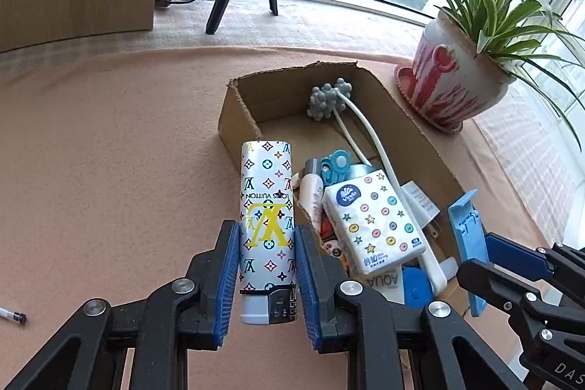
To swap the potted spider plant and the patterned lighter, which way should someone at the camera slide the potted spider plant, left or right? Answer: left
Suppose a tracker confused the two and placed the potted spider plant at the patterned lighter's location. In the image, is its error toward the right or left? Answer: left
Reading the image line by line, starting at the top like a page of text, which of the patterned lighter or the potted spider plant comes earlier? Answer: the potted spider plant
Suppose a depth sensor's output is colored so far things are bright and near things are dark. Which of the patterned lighter or the potted spider plant shows up darker? Answer: the patterned lighter
